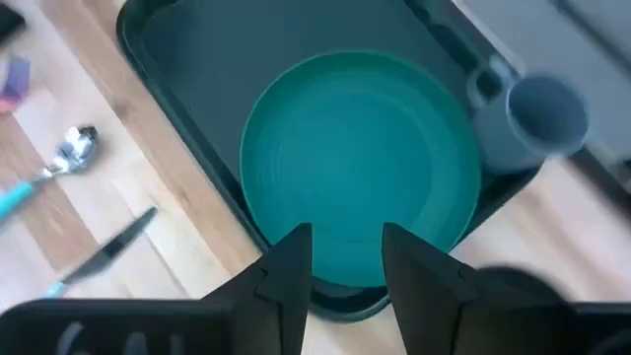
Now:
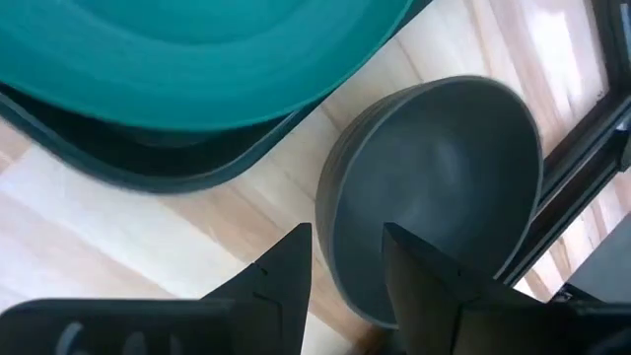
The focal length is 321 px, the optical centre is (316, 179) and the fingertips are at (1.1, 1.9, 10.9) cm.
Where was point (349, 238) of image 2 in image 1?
out of view
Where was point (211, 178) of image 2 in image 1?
[354, 317]
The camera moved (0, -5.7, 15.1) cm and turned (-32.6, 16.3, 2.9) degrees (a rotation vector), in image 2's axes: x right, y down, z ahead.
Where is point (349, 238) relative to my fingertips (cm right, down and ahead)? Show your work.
In image 1: out of view, so can't triangulate
Depth ~ 21.7 cm
Right of the camera = (x - centre x) * depth / focal length = (349 - 316) * 21.7 / 321 = 2.2 cm
Down from the camera = (y - centre y) * depth / focal length = (238 - 179) * 21.7 / 321 = 4.0 cm
From the fingertips = (right, down, depth) - fingertips = (2.2, 4.0, 21.7) - (1.1, 1.9, 10.9) = (1.1, 2.1, 10.8) cm
Between the fingers? no
